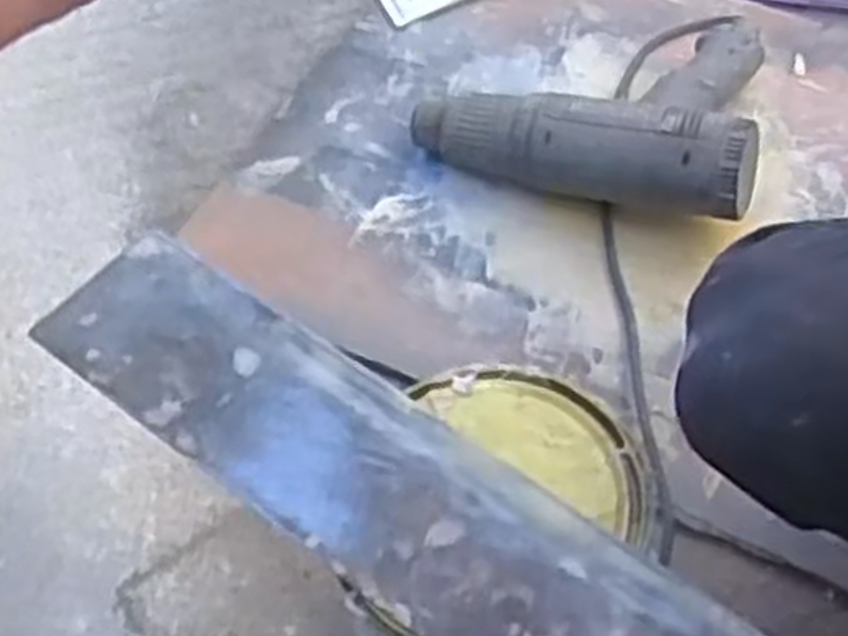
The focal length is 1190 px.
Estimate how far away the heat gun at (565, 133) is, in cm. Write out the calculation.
Endpoints: (410, 120), (759, 136)
Real span ≈ 25.9 cm
Span in the image = √((759 - 410)² + (136 - 120)²) = 349 px
Distance from the camera = focal length · real span / span in the image = 1190 · 25.9 / 349 = 88.3 cm
